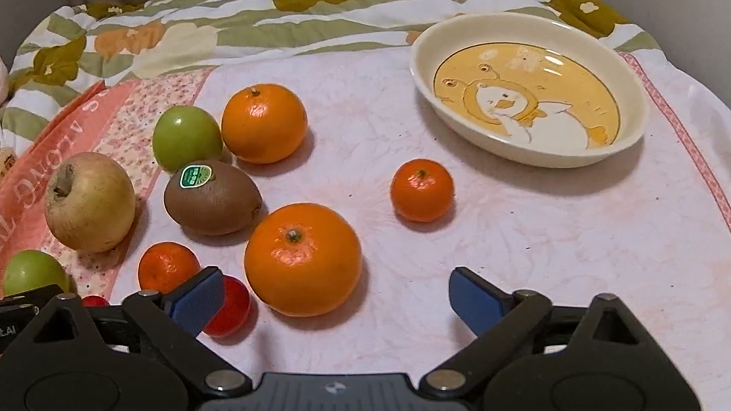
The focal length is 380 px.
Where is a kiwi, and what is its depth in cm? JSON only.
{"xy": [209, 198], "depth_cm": 21.1}
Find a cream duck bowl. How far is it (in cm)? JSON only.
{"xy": [531, 89], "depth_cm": 27.3}
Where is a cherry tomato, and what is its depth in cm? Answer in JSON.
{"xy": [234, 312], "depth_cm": 17.7}
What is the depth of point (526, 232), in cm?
19.8
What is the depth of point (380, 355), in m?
0.169
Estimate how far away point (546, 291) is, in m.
0.172
